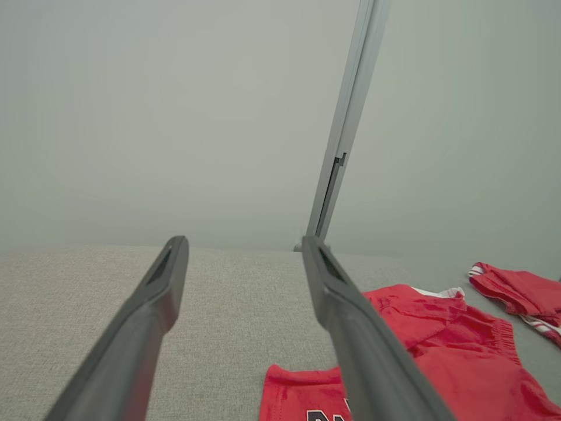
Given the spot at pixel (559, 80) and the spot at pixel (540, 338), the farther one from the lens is the spot at pixel (559, 80).
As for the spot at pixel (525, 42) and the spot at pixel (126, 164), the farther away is the spot at pixel (525, 42).
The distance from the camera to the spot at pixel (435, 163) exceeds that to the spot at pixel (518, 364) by 52 cm.
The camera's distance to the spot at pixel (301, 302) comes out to 38 cm.
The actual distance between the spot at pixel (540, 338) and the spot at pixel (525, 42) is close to 72 cm.
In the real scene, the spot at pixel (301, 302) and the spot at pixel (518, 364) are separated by 24 cm, point to point.
